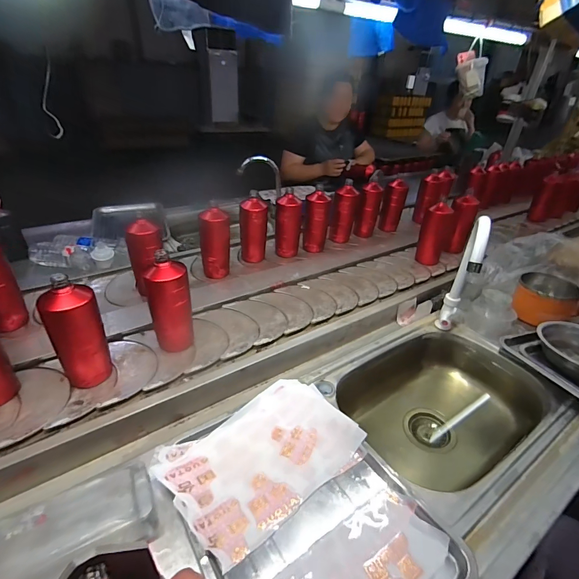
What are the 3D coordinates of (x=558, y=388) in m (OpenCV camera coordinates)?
(0.535, 0.197, 0.679)

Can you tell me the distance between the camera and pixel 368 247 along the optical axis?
3.914 ft

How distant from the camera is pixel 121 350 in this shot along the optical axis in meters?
0.717

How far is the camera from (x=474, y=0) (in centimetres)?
159.9

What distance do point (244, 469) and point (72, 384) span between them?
354 millimetres

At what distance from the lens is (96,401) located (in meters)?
0.609

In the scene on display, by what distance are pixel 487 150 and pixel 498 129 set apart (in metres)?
0.333

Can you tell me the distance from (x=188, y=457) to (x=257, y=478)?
11.3cm

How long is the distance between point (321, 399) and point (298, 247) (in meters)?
0.591

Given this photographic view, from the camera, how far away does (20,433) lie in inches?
21.28

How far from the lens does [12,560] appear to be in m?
0.384

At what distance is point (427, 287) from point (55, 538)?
3.083ft

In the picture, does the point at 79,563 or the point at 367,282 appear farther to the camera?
the point at 367,282

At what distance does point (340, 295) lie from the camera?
0.936 m

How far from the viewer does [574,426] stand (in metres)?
0.617

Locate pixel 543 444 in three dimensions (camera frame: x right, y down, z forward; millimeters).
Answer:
(436, 266, 586)

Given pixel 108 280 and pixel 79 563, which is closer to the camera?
pixel 79 563

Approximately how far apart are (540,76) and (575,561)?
2.070 m

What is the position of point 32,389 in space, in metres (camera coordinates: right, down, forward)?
(-0.477, 0.186, 0.633)

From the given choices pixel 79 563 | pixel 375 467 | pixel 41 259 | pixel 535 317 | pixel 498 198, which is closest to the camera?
pixel 79 563

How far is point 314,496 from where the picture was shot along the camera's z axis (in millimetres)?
502

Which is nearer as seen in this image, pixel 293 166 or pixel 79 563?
pixel 79 563

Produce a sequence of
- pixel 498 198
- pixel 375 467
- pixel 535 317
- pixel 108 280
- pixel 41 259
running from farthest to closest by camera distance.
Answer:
pixel 498 198 > pixel 41 259 > pixel 108 280 > pixel 535 317 > pixel 375 467
